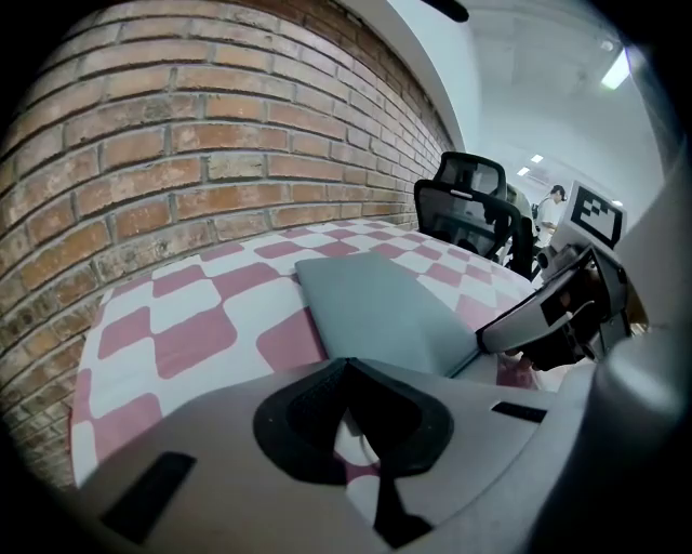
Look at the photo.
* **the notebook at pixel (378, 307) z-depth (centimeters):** 16
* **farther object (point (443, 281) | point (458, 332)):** point (443, 281)
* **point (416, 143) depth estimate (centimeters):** 68
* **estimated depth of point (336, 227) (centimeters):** 45
